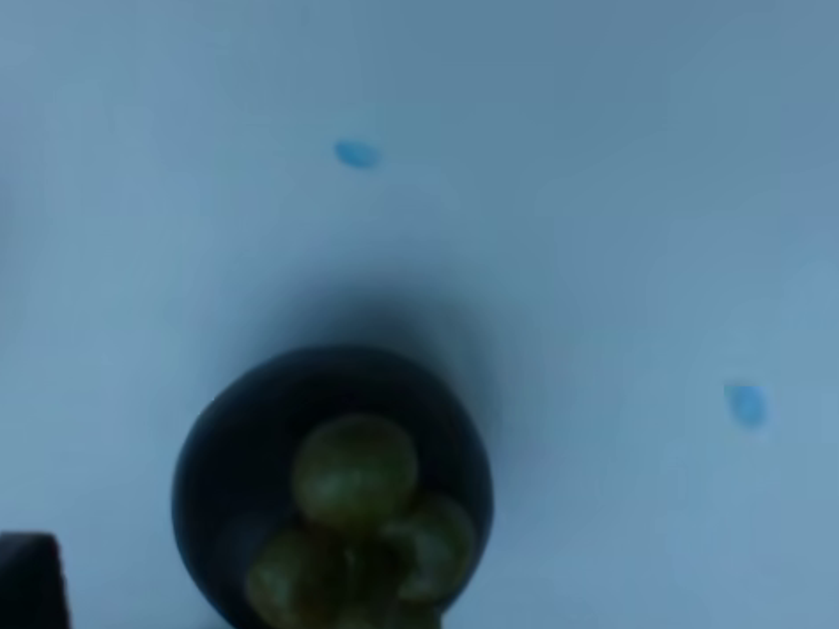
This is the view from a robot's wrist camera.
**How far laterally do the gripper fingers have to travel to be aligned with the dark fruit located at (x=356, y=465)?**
Roughly 0.8 inches to the left for the dark fruit located at (x=356, y=465).

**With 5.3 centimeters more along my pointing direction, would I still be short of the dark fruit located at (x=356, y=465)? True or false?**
True

